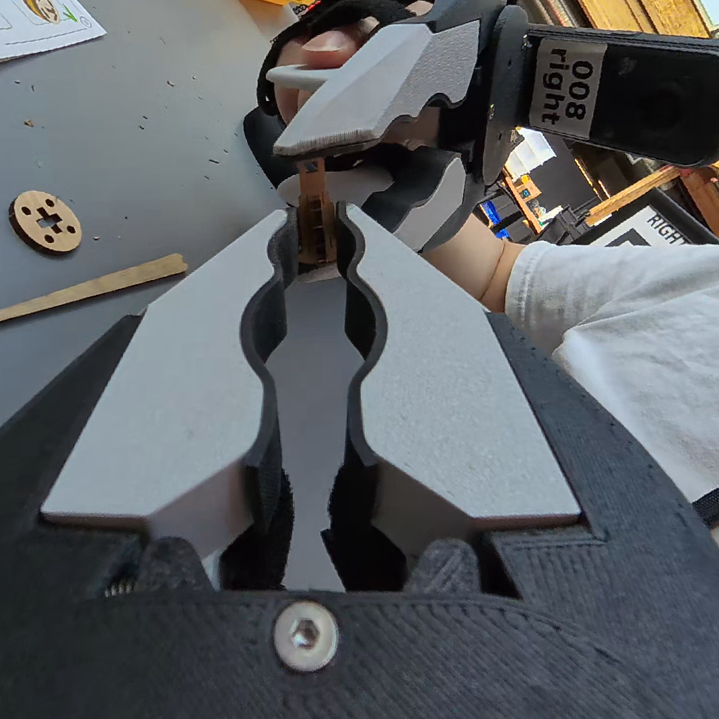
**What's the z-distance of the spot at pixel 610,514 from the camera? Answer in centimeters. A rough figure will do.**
It's 7 cm away.

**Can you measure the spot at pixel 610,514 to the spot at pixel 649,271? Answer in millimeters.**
That's roughly 366 mm.

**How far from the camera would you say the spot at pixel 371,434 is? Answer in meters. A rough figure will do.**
Depth: 0.08 m.

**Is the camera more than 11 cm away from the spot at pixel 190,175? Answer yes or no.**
yes

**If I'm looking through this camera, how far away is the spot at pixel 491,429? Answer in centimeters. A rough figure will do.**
It's 8 cm away.

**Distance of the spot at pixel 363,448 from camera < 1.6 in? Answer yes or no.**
no

